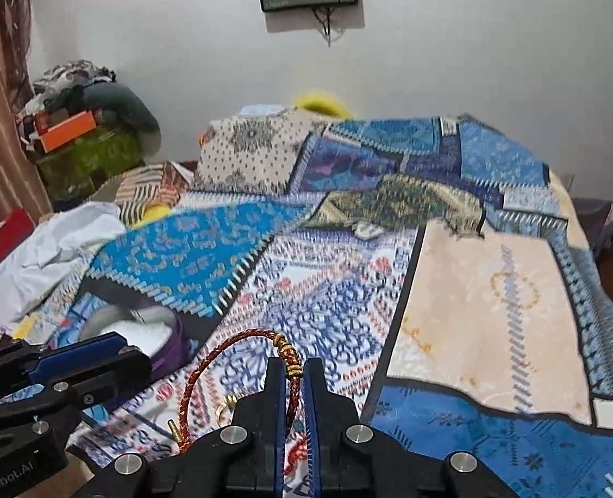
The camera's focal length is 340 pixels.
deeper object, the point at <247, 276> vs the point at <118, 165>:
the point at <118, 165>
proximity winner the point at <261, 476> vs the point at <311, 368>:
the point at <261, 476>
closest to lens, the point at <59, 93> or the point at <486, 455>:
the point at <486, 455>
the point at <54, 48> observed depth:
137.1 centimetres
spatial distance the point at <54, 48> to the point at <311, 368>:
240.3 centimetres
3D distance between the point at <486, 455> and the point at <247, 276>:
27.1 centimetres
